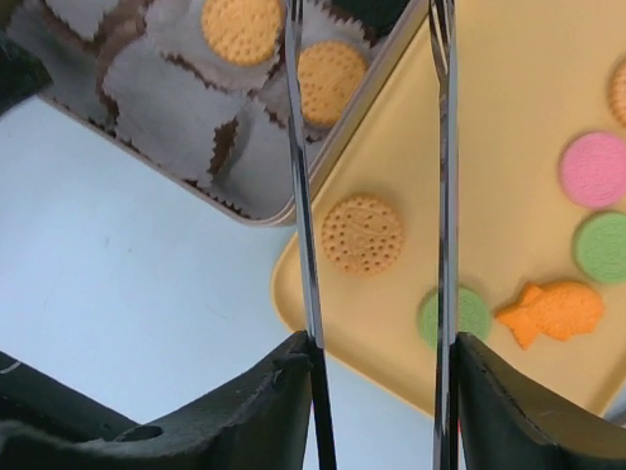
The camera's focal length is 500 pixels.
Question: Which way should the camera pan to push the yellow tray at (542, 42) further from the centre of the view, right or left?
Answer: Left

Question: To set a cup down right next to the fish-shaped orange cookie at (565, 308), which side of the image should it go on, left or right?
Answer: Right

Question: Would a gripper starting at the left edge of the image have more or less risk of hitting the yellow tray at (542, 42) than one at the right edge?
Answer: Less

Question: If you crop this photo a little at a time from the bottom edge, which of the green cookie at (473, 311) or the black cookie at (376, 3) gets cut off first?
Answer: The green cookie

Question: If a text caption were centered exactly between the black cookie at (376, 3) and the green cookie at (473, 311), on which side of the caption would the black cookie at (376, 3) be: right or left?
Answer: Left

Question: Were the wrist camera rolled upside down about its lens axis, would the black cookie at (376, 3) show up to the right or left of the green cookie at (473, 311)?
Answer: Right

